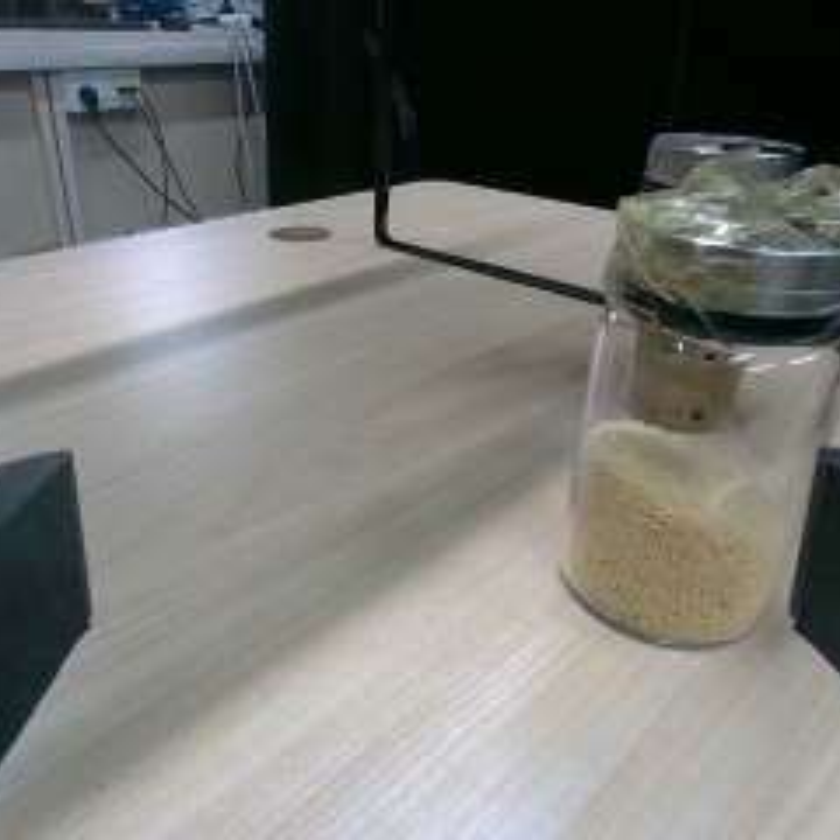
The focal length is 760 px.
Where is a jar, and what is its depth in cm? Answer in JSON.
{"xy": [719, 365], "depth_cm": 16.5}
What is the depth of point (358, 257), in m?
0.52
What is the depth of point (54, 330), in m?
0.39
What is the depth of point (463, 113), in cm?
136.4
